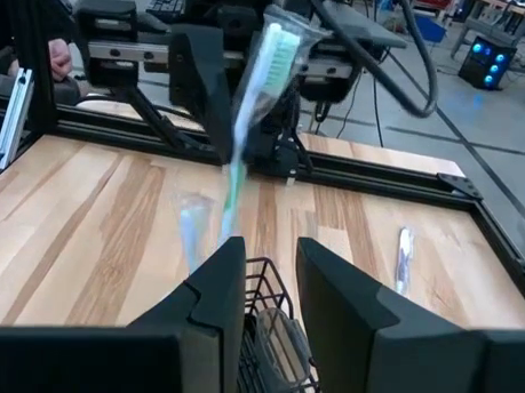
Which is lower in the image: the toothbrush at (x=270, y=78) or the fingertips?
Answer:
The fingertips
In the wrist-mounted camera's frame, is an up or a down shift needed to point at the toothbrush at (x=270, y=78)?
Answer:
Up
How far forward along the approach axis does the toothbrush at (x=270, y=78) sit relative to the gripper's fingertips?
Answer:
8.2 centimetres
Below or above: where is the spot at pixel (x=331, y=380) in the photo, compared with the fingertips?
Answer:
Below
